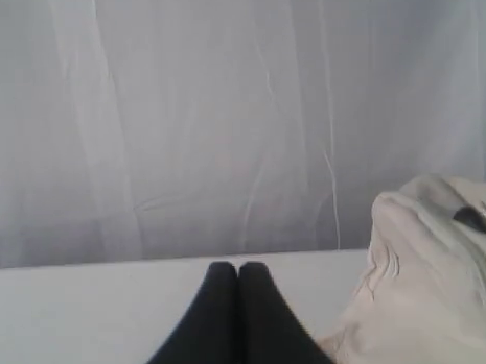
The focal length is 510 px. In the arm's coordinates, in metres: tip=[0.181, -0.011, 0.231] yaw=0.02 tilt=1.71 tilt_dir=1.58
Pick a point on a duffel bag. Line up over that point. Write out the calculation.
Duffel bag: pixel (452, 291)
Where the gripper would land: below the image
Gap right in the image ≈ 0.123 m
Gap up in the image ≈ 0.162 m
Image right, in the arm's axes = (cos(yaw), sin(yaw)) = (cos(0.02), sin(0.02)) = (1.000, 0.020)
Image up, in the arm's axes = (-sin(yaw), cos(yaw)) = (-0.020, 1.000)
Move = gap right * image right + gap up * image up = 0.123 * (1.000, 0.020) + 0.162 * (-0.020, 1.000) = (0.120, 0.164) m
New position = tip + move = (0.181, -0.011) + (0.120, 0.164) = (0.301, 0.153) m
Length of the move = sqrt(0.120^2 + 0.164^2) = 0.203 m
Lined up before moving (within 0.02 m)? 0.203 >= 0.02, so no
